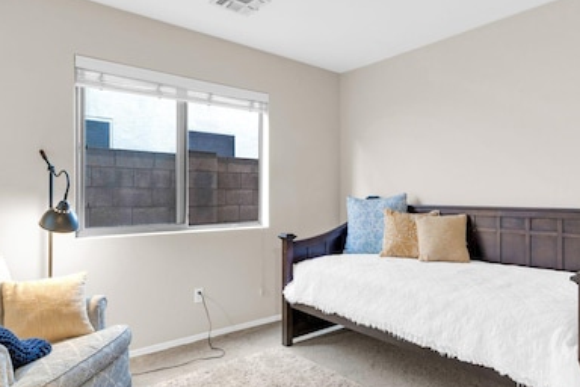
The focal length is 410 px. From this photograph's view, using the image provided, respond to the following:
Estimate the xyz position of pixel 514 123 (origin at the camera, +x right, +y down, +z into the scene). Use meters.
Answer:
(1.58, -0.49, 2.80)

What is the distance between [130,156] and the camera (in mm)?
3106

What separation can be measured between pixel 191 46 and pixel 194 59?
0.10m

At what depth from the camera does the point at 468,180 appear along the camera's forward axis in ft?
10.1

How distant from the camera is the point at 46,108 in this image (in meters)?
2.69

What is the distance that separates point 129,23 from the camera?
2.98m

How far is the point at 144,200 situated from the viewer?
125 inches

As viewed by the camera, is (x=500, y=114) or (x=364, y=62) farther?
(x=364, y=62)

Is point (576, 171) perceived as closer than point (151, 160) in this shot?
Yes

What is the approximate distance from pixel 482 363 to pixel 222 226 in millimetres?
2266

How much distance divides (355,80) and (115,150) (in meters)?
2.30

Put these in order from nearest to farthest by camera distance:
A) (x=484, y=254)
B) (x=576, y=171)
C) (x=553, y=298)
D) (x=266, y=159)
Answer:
(x=553, y=298) → (x=576, y=171) → (x=484, y=254) → (x=266, y=159)

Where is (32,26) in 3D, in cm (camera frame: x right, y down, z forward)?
(-154, -101, 264)

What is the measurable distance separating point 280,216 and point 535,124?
7.05 feet

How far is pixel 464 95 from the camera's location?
3115 millimetres

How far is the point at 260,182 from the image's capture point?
12.3ft

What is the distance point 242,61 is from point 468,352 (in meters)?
2.77

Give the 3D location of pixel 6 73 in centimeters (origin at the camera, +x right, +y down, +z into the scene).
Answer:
(-164, -70, 257)

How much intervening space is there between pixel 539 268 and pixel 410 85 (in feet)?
5.93

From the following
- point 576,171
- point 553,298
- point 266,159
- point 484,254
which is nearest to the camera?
point 553,298

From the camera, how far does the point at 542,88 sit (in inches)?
104

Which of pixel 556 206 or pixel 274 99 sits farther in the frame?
pixel 274 99

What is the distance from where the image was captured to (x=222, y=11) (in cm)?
290
